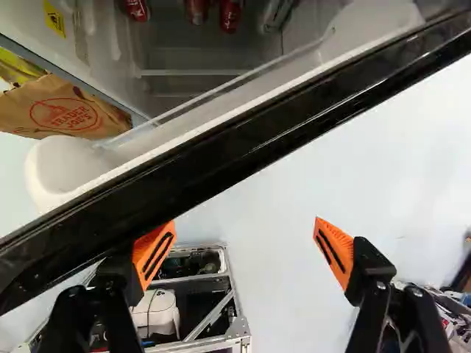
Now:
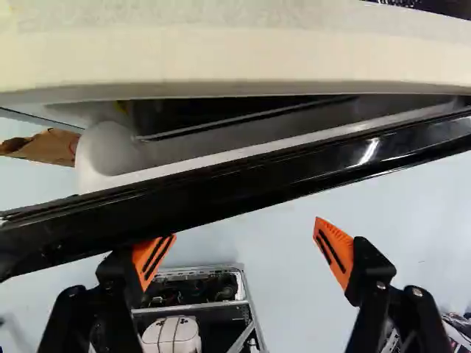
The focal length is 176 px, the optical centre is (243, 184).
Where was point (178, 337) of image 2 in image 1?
[154, 308]
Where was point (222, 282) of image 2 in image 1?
[205, 259]
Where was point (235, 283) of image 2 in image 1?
[218, 259]
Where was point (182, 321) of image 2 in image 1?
[159, 293]
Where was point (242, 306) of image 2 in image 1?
[222, 278]
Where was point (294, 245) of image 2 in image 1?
[277, 223]
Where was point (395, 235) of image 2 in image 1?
[376, 213]
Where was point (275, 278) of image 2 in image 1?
[259, 255]
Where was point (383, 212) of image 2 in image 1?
[364, 190]
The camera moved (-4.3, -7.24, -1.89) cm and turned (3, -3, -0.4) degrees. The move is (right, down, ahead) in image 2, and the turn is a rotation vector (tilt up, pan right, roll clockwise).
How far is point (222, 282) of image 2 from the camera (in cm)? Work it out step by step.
In image 1: (205, 259)
Lens distortion: small
Corrected for the turn = (205, 259) rotated by (-3, 3, 0.4) degrees = (213, 269)
Shift in y = 269 - 282 = -13 px
Pixels from centre = 269 - 184 = 85 px
Depth = (focal length * move down - pixels from centre * move ahead) / shift = (176 * (-7.24) - 85 * (-1.89)) / (-13) = (-1274.24 - (-160.65)) / (-13) = -1113.59 / (-13) = 85.7 cm
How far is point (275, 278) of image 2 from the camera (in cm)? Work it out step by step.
In image 1: (259, 255)
Lens distortion: small
Corrected for the turn = (259, 255) rotated by (-3, 3, 0.4) degrees = (268, 267)
Shift in y = 267 - 278 = -11 px
Pixels from centre = 267 - 184 = 83 px
Depth = (focal length * move down - pixels from centre * move ahead) / shift = (176 * (-7.24) - 83 * (-1.89)) / (-11) = (-1274.24 - (-156.87)) / (-11) = -1117.37 / (-11) = 101.6 cm
